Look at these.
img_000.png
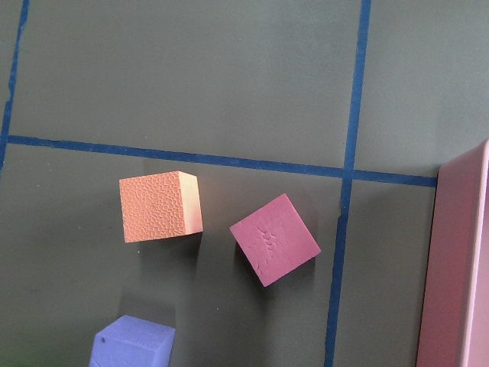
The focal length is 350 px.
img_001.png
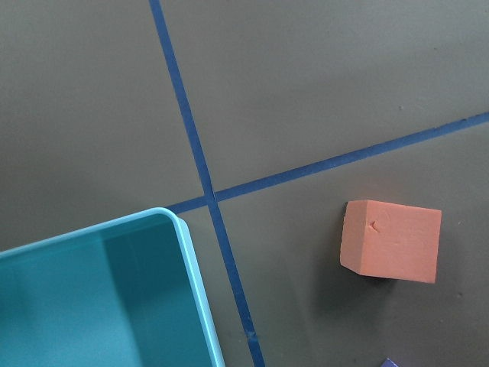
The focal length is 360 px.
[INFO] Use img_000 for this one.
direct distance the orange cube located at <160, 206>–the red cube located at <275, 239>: 0.109 metres
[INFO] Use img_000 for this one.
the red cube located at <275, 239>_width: 0.060 metres
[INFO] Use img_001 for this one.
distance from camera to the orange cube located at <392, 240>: 0.288 metres
